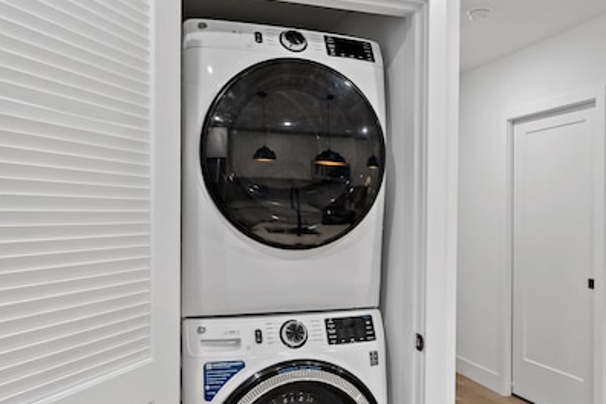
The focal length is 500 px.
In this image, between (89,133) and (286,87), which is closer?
(89,133)

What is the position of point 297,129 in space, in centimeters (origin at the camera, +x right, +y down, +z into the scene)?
(-2, -23, 161)

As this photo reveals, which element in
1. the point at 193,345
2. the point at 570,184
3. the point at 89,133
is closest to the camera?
the point at 89,133

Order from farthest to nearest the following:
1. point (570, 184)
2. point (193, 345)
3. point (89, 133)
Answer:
point (570, 184)
point (193, 345)
point (89, 133)

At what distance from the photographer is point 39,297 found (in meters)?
1.00

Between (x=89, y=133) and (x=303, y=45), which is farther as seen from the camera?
(x=303, y=45)

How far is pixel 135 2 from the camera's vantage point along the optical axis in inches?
48.9

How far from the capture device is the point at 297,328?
5.30 ft

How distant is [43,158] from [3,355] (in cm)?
39

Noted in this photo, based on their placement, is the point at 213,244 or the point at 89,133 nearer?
the point at 89,133

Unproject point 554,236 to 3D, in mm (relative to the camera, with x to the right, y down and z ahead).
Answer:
(1687, 235, 3387)

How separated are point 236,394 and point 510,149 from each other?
301 centimetres

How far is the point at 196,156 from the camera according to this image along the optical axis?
152 cm

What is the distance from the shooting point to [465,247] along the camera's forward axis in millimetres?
4168

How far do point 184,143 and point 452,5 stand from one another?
3.24 ft

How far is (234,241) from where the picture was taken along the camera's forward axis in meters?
1.56

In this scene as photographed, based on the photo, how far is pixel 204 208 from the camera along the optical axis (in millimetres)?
1530

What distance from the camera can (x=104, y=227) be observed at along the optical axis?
1.14 meters

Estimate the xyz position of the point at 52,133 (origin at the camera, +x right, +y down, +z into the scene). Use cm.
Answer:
(-51, -14, 103)

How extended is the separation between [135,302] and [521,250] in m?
3.16

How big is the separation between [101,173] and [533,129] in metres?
3.25

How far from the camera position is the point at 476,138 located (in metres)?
4.09

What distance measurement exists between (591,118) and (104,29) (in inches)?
117
